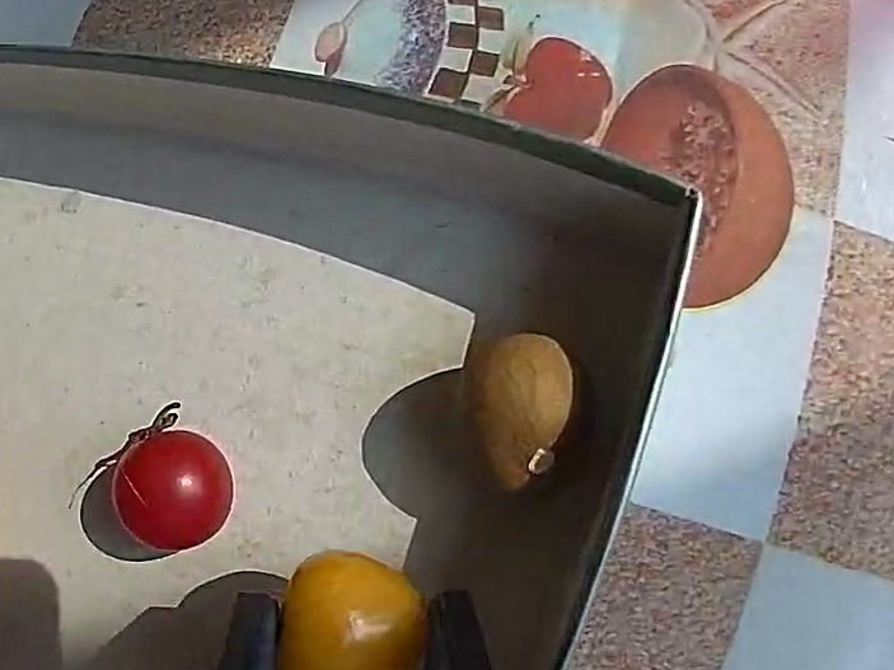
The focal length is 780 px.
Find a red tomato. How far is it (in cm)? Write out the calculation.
Pixel: (173, 485)
Endpoints: (172, 430), (172, 551)
Size in the image = 551 - 430 = 121 px
True size ≈ 2.3 cm
Depth = focal length · true size / size in the image = 780 · 2.3 / 121 = 14.8 cm
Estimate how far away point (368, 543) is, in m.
0.150
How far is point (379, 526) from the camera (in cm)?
15.0
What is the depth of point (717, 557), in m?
0.135
